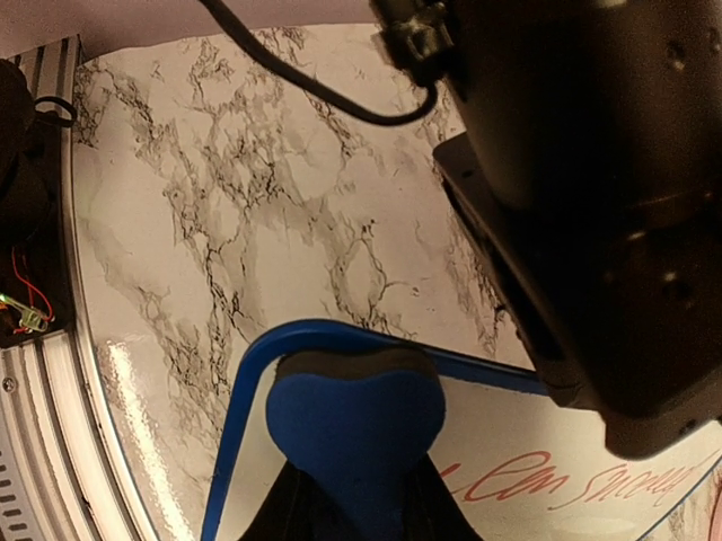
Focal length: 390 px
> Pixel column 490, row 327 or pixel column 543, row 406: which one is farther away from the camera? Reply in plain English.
Pixel column 490, row 327, I'd say.
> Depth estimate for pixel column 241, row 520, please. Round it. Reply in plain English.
Roughly 11 cm.
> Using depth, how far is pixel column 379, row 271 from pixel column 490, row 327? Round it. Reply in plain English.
About 10 cm.
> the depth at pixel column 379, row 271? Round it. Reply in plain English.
Around 29 cm.
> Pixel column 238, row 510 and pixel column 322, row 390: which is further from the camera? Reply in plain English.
Pixel column 238, row 510 is farther.
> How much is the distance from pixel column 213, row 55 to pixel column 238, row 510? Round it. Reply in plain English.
Just about 37 cm.
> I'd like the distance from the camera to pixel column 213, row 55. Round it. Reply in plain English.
32 cm or so.
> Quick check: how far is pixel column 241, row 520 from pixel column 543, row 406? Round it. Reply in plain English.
10 cm or so.
